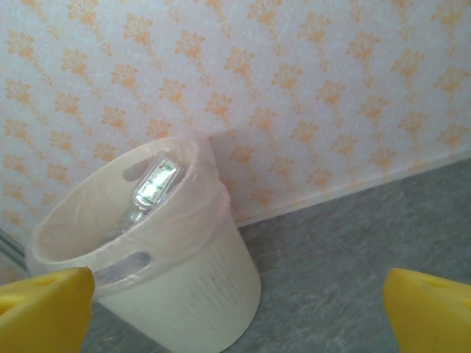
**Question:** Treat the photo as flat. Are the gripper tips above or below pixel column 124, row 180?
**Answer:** In the photo, the gripper tips are below pixel column 124, row 180.

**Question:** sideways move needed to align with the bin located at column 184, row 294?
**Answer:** I'd say 72 mm left.

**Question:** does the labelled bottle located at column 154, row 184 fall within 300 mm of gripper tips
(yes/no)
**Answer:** no

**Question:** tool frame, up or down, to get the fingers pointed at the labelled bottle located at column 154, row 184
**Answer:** Shift down.

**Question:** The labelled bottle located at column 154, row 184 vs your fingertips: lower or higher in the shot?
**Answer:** In the shot, the labelled bottle located at column 154, row 184 appears higher than the fingertips.

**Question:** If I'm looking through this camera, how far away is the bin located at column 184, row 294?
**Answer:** Maybe 379 mm.

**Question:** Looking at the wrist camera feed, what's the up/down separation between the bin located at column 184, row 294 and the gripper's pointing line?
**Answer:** 237 mm down in the tool frame.

